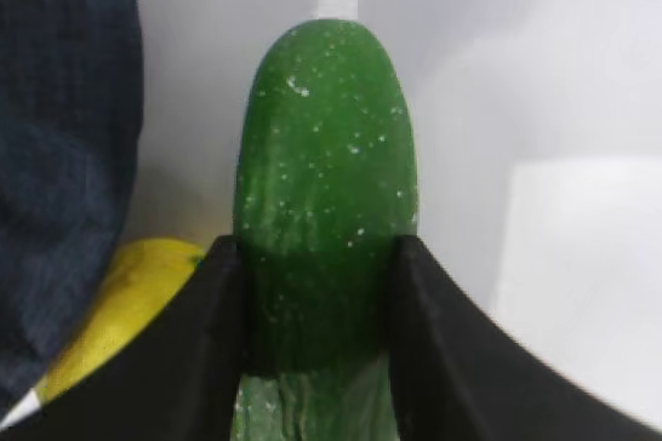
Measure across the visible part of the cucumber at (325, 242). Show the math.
Actual size ≈ 2.8 cm
Edges: (241, 241), (392, 244)
Apparent size = √((392 - 241)² + (244 - 241)²) = 151 px
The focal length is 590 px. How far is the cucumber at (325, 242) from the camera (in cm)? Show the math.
Distance from the camera = focal length × actual size / apparent size = 590 × 2.8 / 151 = 10.9 cm
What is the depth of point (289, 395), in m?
0.106
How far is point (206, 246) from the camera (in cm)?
20.3
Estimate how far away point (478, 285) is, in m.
0.171
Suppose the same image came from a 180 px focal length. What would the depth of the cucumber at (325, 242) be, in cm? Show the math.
Distance from the camera = focal length × actual size / apparent size = 180 × 2.8 / 151 = 3.3 cm
